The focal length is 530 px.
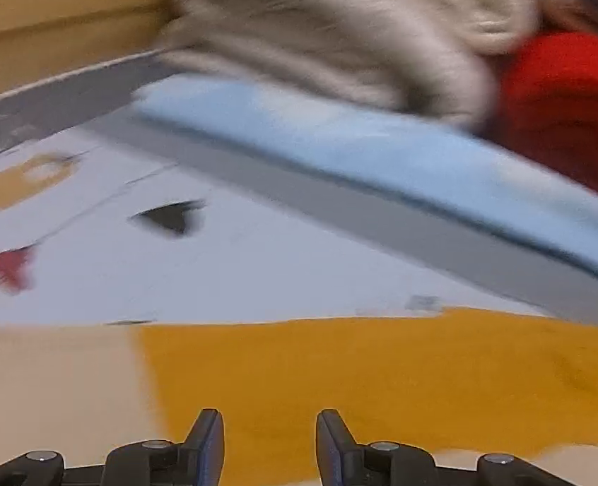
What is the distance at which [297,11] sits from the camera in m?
0.683

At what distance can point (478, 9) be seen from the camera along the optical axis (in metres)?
0.625

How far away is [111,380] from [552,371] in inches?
11.75

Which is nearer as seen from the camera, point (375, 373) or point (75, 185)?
point (375, 373)

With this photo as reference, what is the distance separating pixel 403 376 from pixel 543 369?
110 millimetres

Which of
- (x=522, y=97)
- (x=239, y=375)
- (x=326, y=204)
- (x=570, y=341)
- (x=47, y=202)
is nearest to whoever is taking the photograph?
(x=239, y=375)

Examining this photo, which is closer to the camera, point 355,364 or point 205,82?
point 355,364

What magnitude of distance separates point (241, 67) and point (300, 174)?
269 mm

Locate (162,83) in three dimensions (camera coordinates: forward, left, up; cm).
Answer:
(63.9, 17.2, 20.8)

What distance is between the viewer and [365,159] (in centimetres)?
56.9

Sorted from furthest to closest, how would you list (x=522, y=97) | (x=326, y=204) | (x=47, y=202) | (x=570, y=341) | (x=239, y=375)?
(x=522, y=97) → (x=326, y=204) → (x=47, y=202) → (x=570, y=341) → (x=239, y=375)

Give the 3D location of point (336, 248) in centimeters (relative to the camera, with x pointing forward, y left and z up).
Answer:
(45.0, -3.2, -0.4)

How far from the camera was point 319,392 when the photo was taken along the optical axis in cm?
30.5

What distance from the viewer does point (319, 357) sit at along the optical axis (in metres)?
0.328

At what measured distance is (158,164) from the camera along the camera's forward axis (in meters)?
0.529

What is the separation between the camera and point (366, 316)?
0.381 m

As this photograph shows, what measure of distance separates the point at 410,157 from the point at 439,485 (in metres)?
0.515

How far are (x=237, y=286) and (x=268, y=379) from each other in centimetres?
9.6

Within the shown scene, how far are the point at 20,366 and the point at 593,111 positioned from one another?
0.652m

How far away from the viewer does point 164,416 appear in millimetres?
275

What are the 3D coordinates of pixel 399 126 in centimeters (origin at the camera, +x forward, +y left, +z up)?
(59.5, -11.6, 13.7)

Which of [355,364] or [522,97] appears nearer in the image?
[355,364]

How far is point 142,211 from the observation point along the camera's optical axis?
45.1 centimetres
